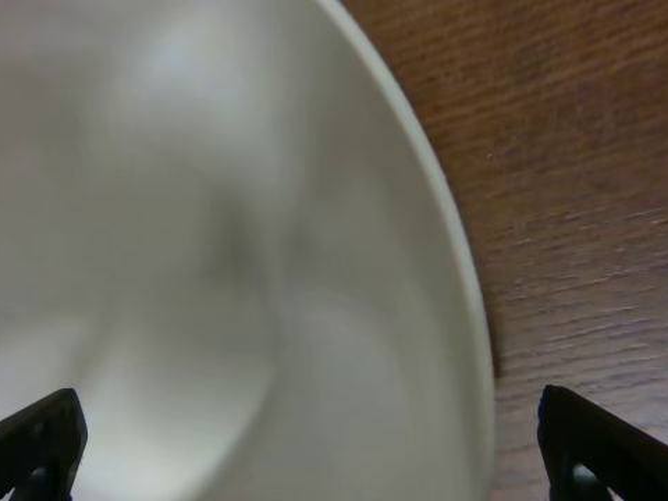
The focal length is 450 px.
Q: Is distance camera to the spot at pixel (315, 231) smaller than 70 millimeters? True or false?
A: False
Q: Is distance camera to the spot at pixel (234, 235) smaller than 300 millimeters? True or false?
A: True
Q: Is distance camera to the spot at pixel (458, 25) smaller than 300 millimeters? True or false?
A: True
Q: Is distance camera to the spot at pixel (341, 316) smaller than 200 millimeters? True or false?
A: True
